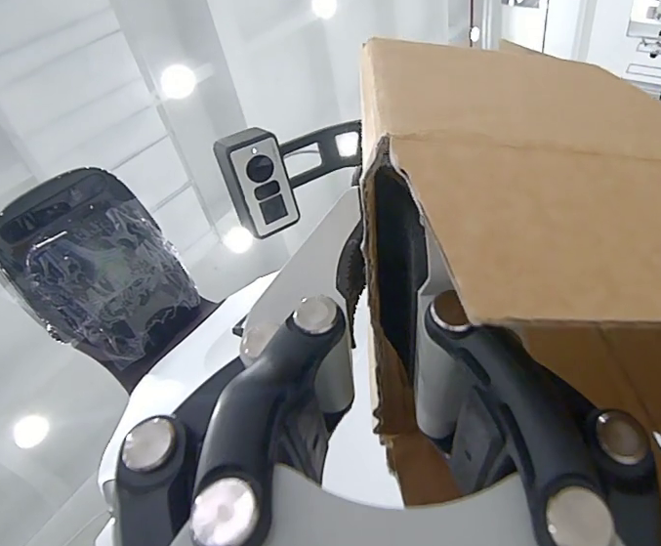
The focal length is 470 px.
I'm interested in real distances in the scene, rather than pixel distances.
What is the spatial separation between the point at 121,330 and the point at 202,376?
0.154 m

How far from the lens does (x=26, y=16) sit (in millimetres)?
2970

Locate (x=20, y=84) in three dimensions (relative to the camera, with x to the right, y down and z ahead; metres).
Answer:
(-1.978, -1.193, 3.107)

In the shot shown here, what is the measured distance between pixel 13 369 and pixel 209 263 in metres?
1.694

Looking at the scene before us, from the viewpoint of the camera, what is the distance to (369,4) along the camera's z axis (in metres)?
5.231

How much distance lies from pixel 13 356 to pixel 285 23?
3.567 metres

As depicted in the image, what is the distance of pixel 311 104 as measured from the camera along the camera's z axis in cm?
514.4

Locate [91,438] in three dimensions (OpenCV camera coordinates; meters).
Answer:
(-2.082, 1.413, 4.659)

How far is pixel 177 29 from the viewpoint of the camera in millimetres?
3873

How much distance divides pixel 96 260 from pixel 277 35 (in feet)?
15.074

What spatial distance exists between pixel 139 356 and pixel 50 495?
4895 millimetres

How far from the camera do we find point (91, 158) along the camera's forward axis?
362.8cm

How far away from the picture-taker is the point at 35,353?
3.973 metres

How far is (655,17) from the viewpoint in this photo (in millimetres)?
5598

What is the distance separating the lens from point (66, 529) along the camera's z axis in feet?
15.346

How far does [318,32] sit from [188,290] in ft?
16.459

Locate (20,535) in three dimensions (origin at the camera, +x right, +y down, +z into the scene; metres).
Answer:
(-2.543, 2.146, 4.484)

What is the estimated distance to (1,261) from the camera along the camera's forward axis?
1.630ft
